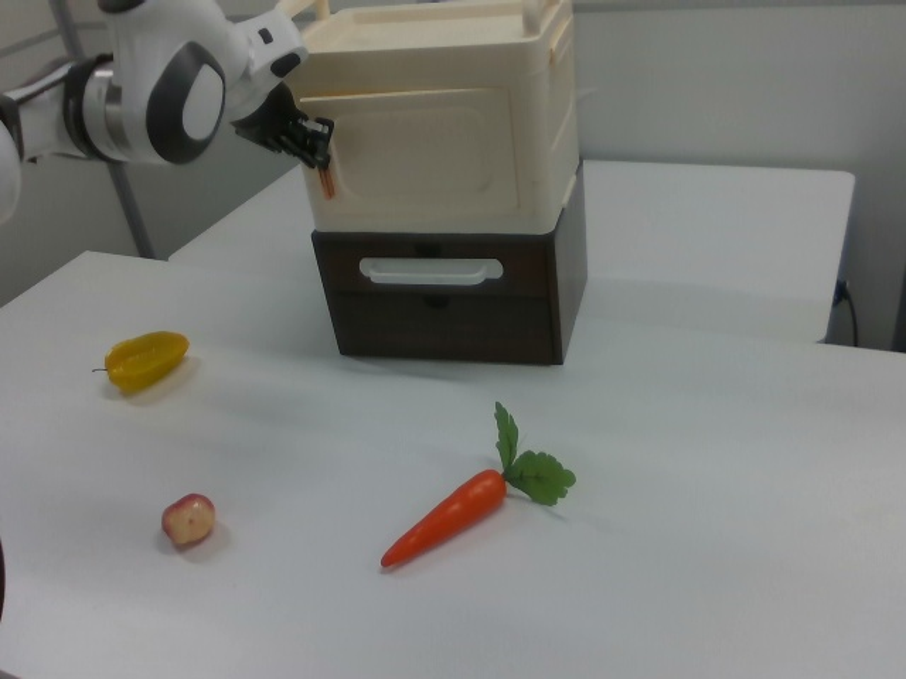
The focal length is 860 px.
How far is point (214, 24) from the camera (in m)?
0.824
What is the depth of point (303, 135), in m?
1.004
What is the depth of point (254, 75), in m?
0.885
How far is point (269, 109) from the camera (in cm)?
93.9
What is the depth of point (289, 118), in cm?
96.8
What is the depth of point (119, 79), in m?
0.785
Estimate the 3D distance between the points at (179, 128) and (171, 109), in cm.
1.8
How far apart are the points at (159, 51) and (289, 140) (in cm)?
23.8
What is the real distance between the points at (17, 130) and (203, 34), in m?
0.189
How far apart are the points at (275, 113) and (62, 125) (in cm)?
22.3
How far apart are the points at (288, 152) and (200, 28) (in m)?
0.262
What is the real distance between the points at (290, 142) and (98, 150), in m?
0.239
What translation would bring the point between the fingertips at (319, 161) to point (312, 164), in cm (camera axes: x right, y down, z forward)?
-0.9, 0.4, -0.1
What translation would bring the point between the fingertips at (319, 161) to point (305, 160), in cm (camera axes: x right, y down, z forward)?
-1.5, 0.2, -1.7
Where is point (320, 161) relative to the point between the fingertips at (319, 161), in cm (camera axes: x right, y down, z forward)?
0.5, 0.5, -2.2
